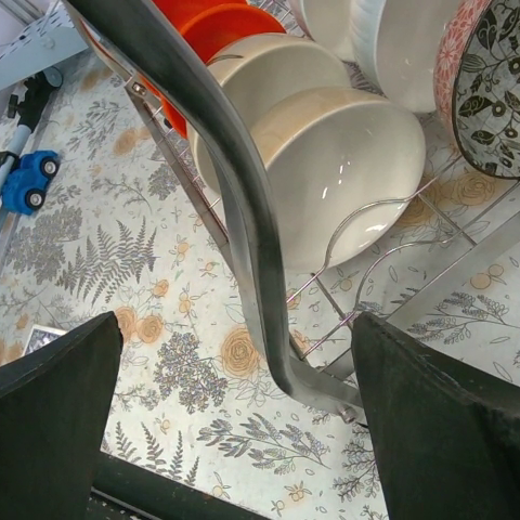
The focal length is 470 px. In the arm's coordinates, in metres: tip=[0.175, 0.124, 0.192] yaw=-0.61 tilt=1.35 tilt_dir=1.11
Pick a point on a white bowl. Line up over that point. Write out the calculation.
White bowl: at (339, 140)
Going straight down, the gripper lands at: (405, 398)
Gap right in the picture: about 0.014 m (measured parallel to the ground, though from here the point appears left of the landing spot)
Gap up in the picture: about 0.120 m
Picture right, in the arm's axes = (cos(yaw), sin(yaw)) = (cos(-0.61), sin(-0.61)) = (0.820, -0.573)
Picture up, in the arm's axes = (-sin(yaw), cos(yaw)) = (0.573, 0.820)
Move = gap right * picture right + gap up * picture up = 0.014 * (0.820, -0.573) + 0.120 * (0.573, 0.820) = (0.080, 0.090) m
New position = tip + move = (0.175, 0.124) + (0.080, 0.090) = (0.255, 0.214) m
Distance to move = sqrt(0.080^2 + 0.090^2) = 0.120 m
Lined up already (within 0.02 m)? 0.120 >= 0.02, so no
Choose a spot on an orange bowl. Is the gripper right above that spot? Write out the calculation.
Orange bowl: at (228, 22)
Going straight down, the gripper lands at: (405, 398)
Gap right in the picture: about -0.051 m
Gap up in the picture: about 0.245 m
Picture right, in the arm's axes = (cos(yaw), sin(yaw)) = (cos(-0.61), sin(-0.61)) = (0.820, -0.573)
Picture up, in the arm's axes = (-sin(yaw), cos(yaw)) = (0.573, 0.820)
Move = gap right * picture right + gap up * picture up = -0.051 * (0.820, -0.573) + 0.245 * (0.573, 0.820) = (0.099, 0.230) m
New position = tip + move = (0.175, 0.124) + (0.099, 0.230) = (0.274, 0.354) m
Distance to move = sqrt(0.099^2 + 0.230^2) = 0.250 m
Lined up (within 0.02 m)? 0.250 >= 0.02, so no
